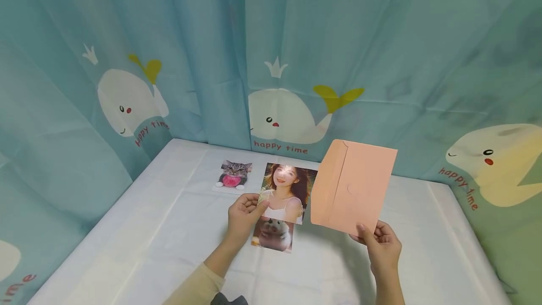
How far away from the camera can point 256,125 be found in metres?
0.60

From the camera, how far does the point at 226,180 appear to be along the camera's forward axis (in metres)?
0.63

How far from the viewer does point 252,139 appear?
2.176 ft

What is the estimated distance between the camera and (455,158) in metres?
0.60

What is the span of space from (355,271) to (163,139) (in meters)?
0.76

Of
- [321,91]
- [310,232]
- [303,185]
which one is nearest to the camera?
[303,185]

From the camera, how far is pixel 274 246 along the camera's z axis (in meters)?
0.49

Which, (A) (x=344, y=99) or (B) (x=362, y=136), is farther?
(B) (x=362, y=136)

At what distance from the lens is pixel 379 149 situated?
0.41 m

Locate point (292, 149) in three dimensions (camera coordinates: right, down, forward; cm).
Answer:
(7.0, -0.9, 66.8)

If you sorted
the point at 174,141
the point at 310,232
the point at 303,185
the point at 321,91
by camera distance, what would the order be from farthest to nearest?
the point at 174,141, the point at 310,232, the point at 321,91, the point at 303,185

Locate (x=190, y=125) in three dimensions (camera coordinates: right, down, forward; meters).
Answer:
(-0.276, -0.100, 0.678)

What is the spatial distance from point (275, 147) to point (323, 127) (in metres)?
0.18

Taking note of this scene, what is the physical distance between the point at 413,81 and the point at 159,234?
70.9 cm

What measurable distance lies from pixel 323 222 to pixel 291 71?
1.258 feet

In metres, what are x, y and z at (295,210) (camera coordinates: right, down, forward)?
(0.050, 0.134, 0.413)

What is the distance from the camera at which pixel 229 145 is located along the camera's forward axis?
28.15 inches

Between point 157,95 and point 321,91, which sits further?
point 157,95

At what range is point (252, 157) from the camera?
0.71 meters

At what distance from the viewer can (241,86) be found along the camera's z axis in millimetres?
543

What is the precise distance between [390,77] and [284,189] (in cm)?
34.8

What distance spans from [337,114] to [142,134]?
0.65 m
